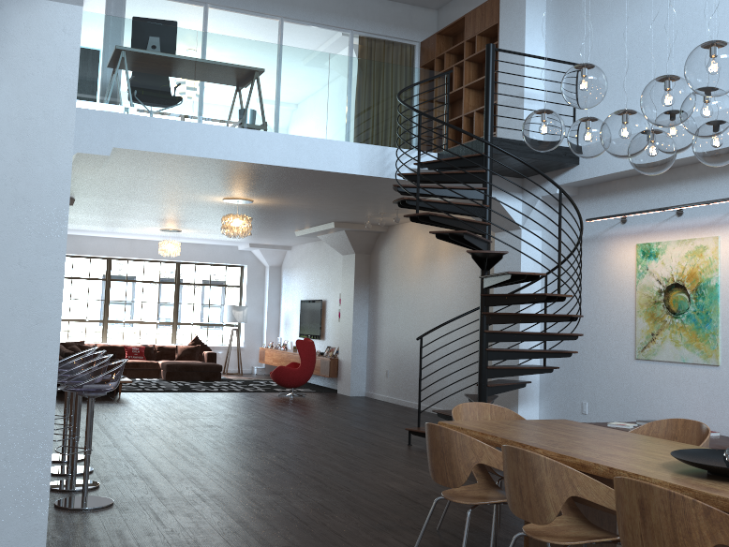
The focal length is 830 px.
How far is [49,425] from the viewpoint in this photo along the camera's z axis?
3.10 meters

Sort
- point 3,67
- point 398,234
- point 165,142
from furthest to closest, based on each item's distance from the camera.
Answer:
point 398,234 > point 165,142 > point 3,67

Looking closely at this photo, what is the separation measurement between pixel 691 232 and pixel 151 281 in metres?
13.8

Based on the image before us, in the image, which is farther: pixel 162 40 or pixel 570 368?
pixel 570 368

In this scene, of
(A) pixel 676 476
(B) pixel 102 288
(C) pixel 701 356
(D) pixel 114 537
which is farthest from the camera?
(B) pixel 102 288

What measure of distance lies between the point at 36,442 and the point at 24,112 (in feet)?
4.04

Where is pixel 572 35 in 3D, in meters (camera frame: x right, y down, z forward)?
(2.50, -2.88, 9.95)

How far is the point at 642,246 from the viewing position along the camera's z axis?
341 inches

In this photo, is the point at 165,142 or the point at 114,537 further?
the point at 165,142

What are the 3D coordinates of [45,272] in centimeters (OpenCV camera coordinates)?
(-120, -1, 311)

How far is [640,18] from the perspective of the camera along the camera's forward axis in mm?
8871

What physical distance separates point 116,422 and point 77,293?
9.14 meters

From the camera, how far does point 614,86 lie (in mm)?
9210

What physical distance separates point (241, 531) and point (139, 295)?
47.6 ft

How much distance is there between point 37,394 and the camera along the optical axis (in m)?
3.09

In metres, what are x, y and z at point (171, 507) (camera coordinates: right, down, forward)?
(-1.36, 1.64, 5.90)

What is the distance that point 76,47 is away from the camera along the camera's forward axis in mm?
3184

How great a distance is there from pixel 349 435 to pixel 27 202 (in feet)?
23.7

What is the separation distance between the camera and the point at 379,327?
1457 cm

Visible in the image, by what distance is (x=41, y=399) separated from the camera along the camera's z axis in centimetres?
310

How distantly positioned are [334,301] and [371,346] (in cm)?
201

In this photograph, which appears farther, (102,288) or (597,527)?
(102,288)

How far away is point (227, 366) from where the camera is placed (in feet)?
62.3
